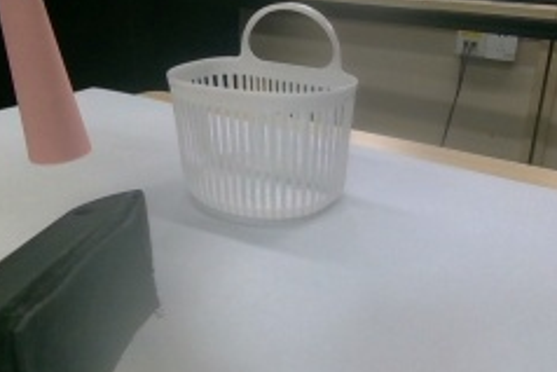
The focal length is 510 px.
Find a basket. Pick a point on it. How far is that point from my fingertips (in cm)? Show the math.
Where the fingertips would meet: at (390, 201), depth ≈ 11.2 cm
Basket: at (260, 132), depth ≈ 32.9 cm
Ahead = object depth − fingertip depth = 32.9 − 11.2 = 21.7 cm
Right of the fingertips ≈ -6.7 cm
Down from the fingertips ≈ -3.2 cm
Distance = √(ahead² + right² + down²) = √(21.7² + (-6.7)² + (-3.2)²) = 22.9 cm
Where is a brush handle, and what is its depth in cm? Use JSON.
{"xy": [31, 69], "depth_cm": 24.8}
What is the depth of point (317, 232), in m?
0.348
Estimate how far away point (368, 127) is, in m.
1.727
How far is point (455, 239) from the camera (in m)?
0.345
